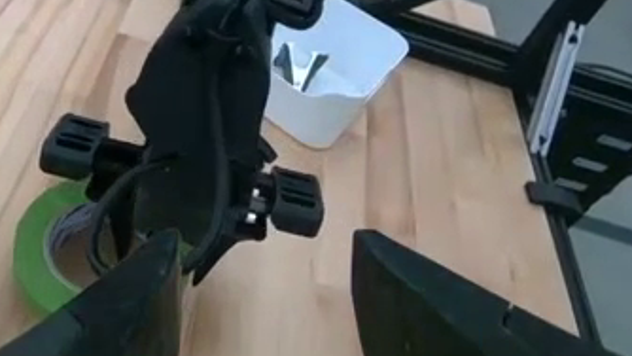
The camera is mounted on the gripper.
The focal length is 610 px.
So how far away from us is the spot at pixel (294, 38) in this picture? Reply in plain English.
Looks like 67.8 cm.
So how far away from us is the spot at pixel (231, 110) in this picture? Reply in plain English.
Looks like 27.8 cm.
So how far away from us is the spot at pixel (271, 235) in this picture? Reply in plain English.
Looks like 52.0 cm.
